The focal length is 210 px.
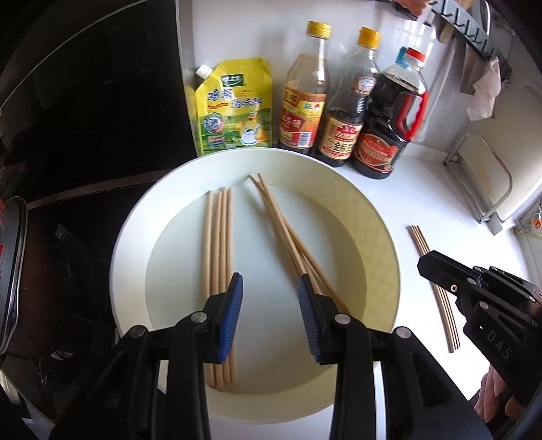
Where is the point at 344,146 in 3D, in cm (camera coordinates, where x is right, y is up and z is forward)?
(12.5, 13.6, 31.8)

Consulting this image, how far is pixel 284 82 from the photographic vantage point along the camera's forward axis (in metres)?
0.287

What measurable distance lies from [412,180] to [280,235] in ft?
1.154

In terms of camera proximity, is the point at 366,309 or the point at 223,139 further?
the point at 223,139

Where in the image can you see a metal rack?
[481,176]

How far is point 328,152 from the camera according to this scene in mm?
337

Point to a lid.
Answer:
(14,271)

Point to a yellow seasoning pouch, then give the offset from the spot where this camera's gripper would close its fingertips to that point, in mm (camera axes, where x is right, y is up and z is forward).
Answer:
[234, 108], offset (-60, 229, 169)

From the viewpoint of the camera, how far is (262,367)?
17.0 cm

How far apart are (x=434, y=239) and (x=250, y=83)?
0.425 meters

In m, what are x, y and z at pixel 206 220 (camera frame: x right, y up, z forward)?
(-0.079, 0.008, 0.249)

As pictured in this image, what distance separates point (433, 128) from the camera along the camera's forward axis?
36.0 centimetres

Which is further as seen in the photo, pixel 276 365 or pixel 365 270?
pixel 365 270

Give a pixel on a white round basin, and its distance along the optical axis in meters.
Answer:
(136,237), 0.193 meters

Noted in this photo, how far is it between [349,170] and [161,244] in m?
0.341

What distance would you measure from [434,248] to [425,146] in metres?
0.306

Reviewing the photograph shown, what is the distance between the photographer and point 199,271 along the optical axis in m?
0.218

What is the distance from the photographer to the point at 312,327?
0.267ft

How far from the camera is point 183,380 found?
0.045 metres

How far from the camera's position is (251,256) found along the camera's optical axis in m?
0.235

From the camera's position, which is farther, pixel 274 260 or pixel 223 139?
pixel 223 139
